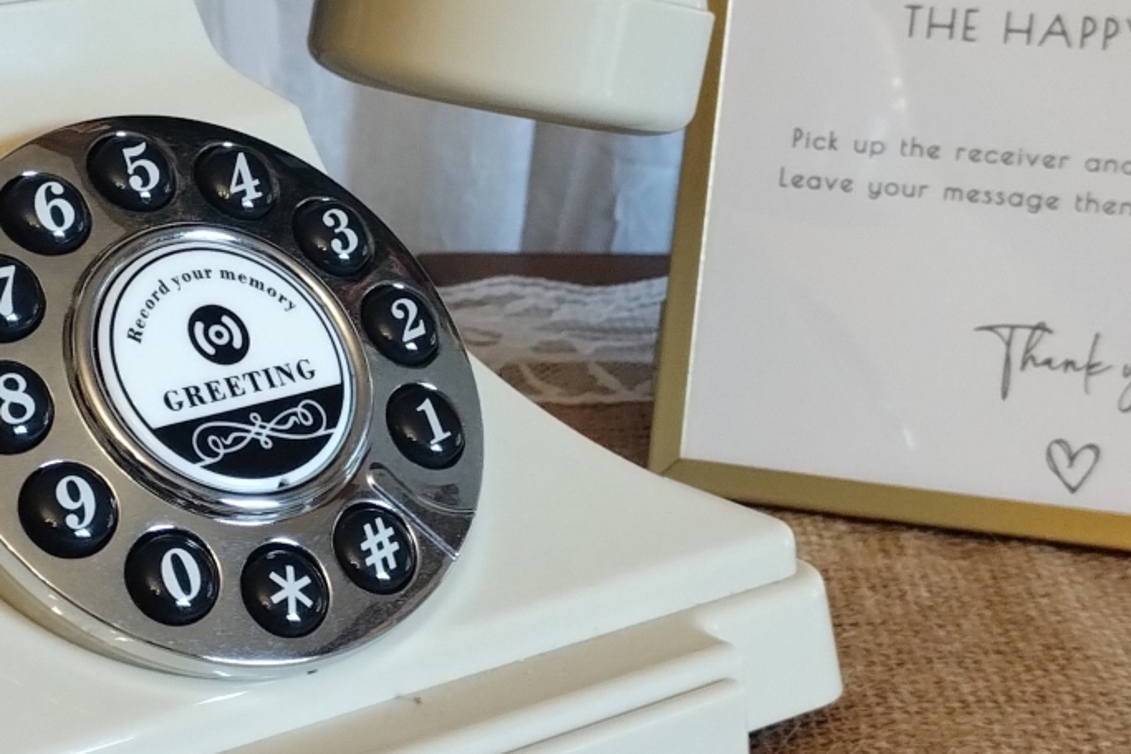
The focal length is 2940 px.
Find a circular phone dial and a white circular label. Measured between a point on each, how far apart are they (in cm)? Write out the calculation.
Circular phone dial: pixel (187, 401), depth ~ 40.3 cm
White circular label: pixel (226, 367), depth ~ 40.8 cm
Difference across the image ~ 0.7 cm
Depth difference = 40.8 - 40.3 = 0.5 cm
Total distance = sqrt(difference across the image**2 + depth difference**2) = sqrt(0.7**2 + 0.5**2) = 0.9 cm
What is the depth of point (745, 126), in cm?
55.3
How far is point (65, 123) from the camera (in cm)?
42.0
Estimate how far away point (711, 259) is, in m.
0.554
